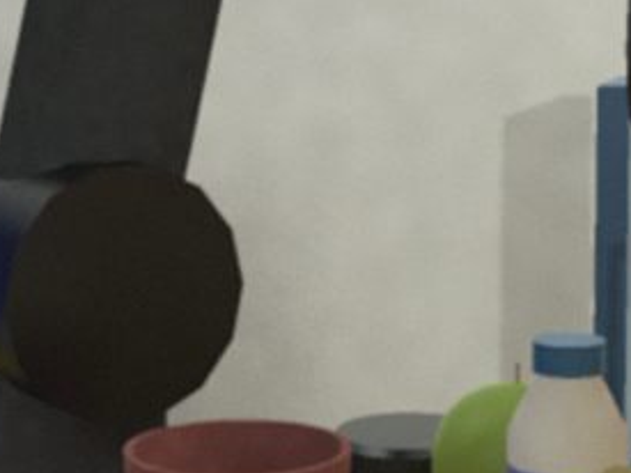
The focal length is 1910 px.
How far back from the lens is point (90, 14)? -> ~0.788 meters.
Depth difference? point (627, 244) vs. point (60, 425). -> ~2.125 meters.
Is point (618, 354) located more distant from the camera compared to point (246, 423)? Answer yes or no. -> Yes.
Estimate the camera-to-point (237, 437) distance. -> ~0.731 meters.
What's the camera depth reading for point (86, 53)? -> ~0.788 meters.
